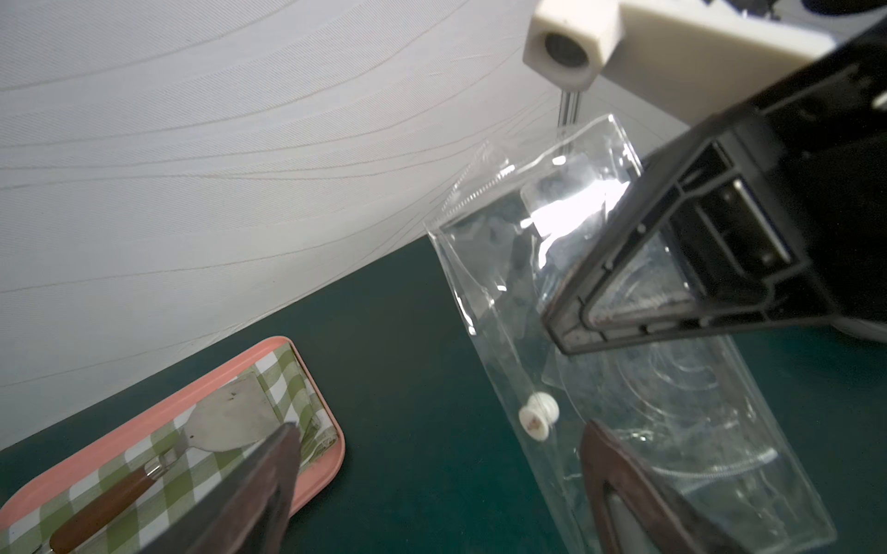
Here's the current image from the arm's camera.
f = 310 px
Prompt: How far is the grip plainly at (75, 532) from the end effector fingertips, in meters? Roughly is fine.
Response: 0.42 m

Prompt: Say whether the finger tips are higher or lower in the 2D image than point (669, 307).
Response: lower

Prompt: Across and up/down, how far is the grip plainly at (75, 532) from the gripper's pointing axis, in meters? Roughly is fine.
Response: 0.33 m left, then 0.24 m down

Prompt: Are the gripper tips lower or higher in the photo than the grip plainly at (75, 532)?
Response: higher

